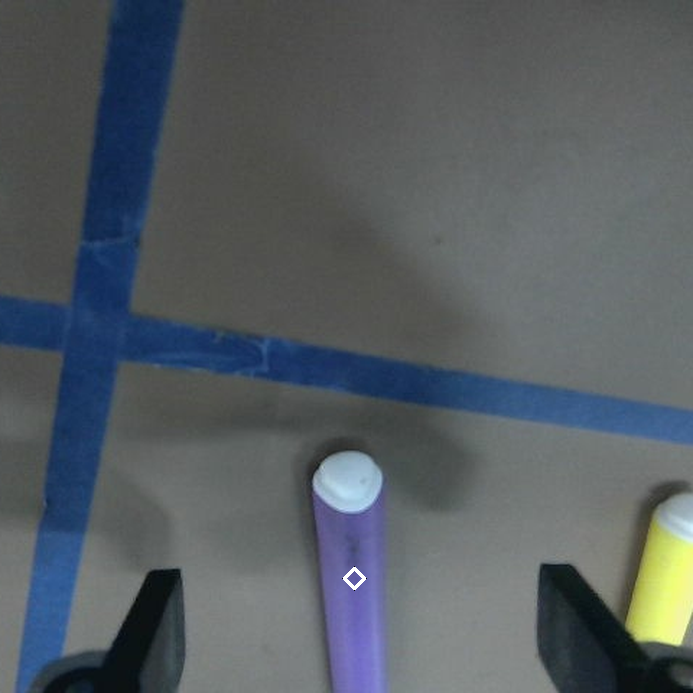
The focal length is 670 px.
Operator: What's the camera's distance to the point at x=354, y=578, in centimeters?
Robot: That's 17.1 cm.
